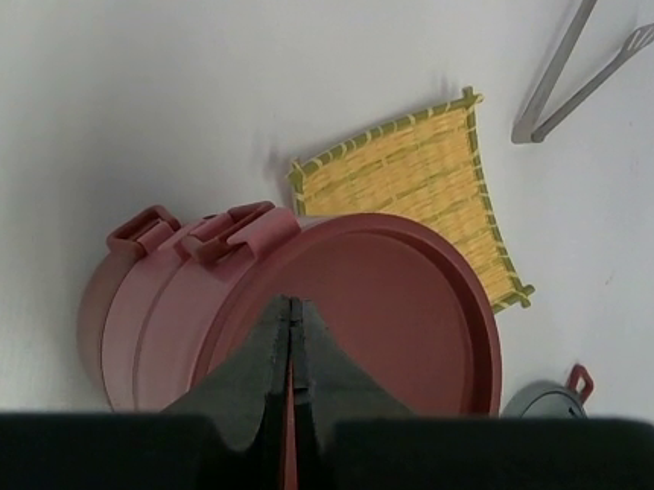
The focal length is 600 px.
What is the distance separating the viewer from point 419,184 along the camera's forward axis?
0.540 meters

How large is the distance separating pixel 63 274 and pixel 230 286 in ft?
0.732

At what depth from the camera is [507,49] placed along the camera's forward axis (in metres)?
0.605

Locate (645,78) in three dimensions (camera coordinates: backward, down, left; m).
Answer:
(-0.744, -0.207, -0.395)

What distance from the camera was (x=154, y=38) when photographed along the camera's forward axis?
0.409 m

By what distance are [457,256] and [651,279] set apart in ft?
2.038

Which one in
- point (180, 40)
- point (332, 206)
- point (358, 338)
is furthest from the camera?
point (332, 206)

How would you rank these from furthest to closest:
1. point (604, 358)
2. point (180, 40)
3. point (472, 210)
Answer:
point (604, 358) > point (472, 210) > point (180, 40)

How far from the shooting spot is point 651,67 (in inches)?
29.59

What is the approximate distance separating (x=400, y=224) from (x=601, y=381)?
581 mm

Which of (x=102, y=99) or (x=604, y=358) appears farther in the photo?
(x=604, y=358)

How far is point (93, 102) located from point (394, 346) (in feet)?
0.885

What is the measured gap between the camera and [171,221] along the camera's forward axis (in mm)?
318

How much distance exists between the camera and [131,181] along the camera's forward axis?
403 millimetres

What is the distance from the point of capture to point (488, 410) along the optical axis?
26.8 cm

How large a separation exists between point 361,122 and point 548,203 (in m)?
0.259

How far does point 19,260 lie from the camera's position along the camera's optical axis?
366 mm

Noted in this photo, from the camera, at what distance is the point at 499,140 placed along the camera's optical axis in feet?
1.979

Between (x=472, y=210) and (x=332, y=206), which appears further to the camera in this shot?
(x=472, y=210)

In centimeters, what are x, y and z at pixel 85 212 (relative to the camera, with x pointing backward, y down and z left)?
(-38.8, -2.2, 16.1)

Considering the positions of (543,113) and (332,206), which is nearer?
(332,206)

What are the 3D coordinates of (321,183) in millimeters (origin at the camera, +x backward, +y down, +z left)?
(-475, -49, 5)

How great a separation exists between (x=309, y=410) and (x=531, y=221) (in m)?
0.596
